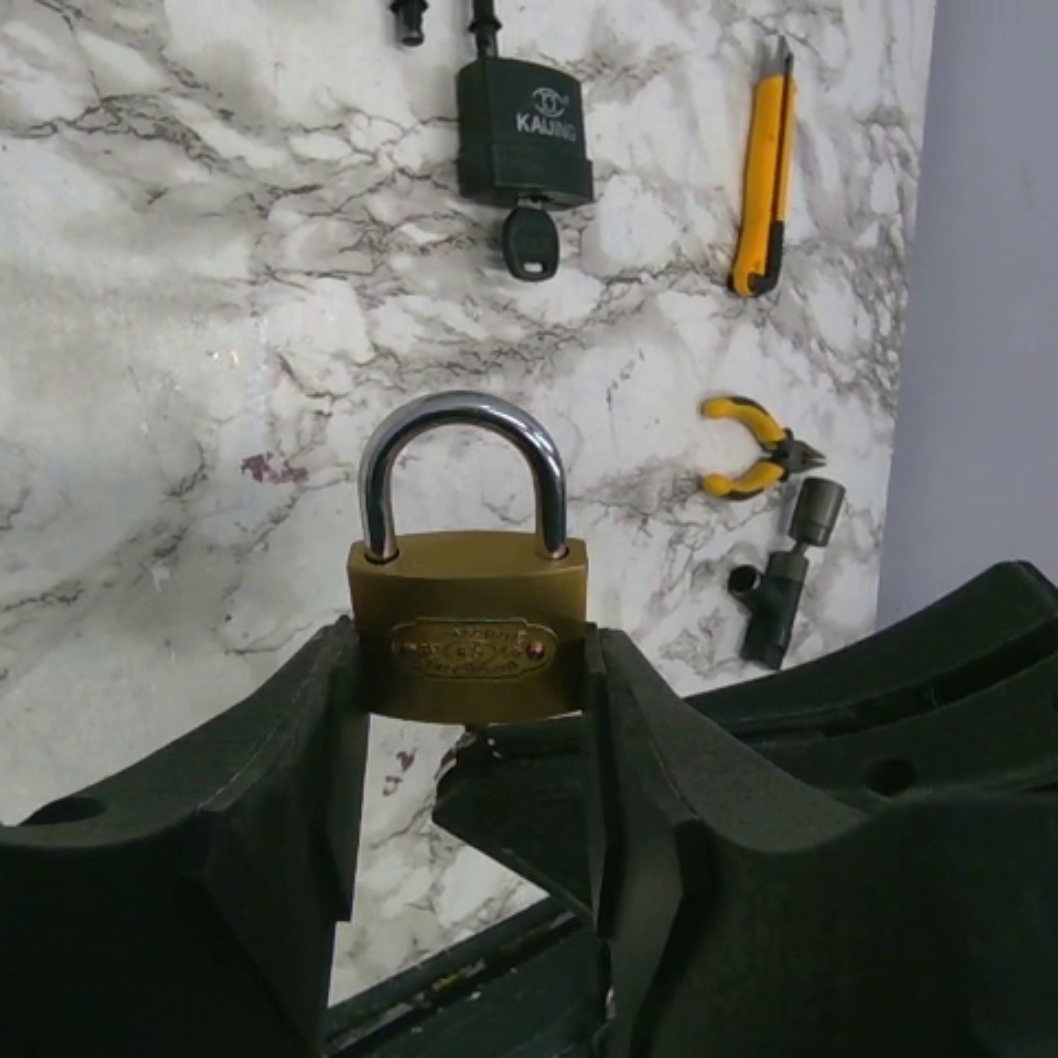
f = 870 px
If the yellow utility knife at (770, 131) were picked up and set down at the brass padlock at (472, 618), it would have traveled across the image to the left.
Pushing the brass padlock at (472, 618) to the yellow utility knife at (770, 131) moves it, in depth from the camera, farther
In this shot, the vertical image direction of the yellow utility knife at (770, 131) with respect to the brass padlock at (472, 618) is up.
